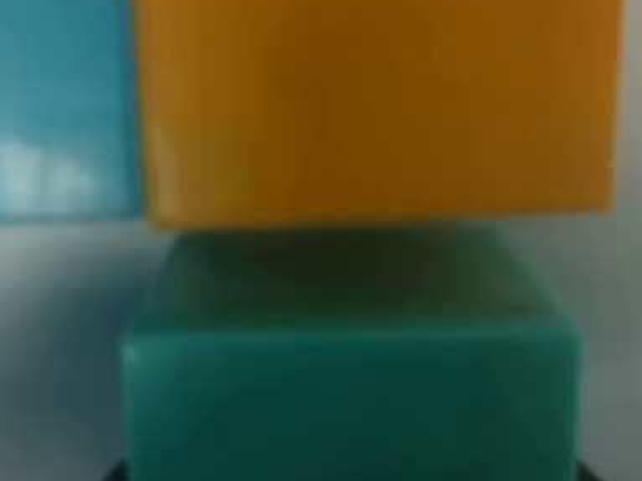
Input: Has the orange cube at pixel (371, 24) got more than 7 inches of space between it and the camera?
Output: no
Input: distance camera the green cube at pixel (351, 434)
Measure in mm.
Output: 90
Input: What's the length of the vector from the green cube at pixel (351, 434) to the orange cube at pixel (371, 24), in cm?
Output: 3.6
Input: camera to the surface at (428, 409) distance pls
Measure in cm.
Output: 9.0
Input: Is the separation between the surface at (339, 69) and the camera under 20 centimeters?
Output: yes
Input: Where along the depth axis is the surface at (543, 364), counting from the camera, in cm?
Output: 9.1
